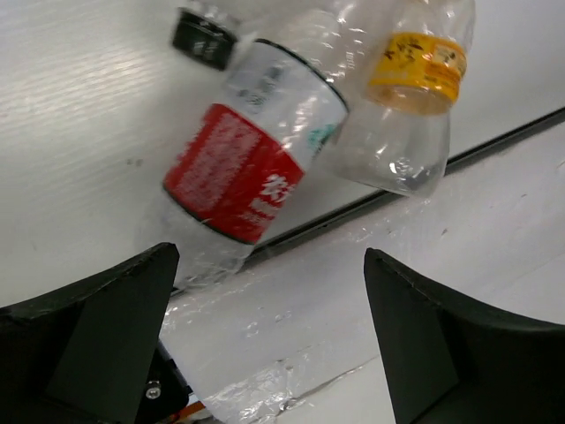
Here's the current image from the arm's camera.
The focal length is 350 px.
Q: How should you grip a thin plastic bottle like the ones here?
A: Gently, so it isn't crushed.
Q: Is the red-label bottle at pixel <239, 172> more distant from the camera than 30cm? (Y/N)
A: N
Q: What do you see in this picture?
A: Two dark gripper fingers reach toward clear plastic bottles, one with a red label and one with a yellow-orange label, lying on a pale surface.
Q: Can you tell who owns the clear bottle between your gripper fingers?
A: No, I can't tell from the photo who it belongs to.
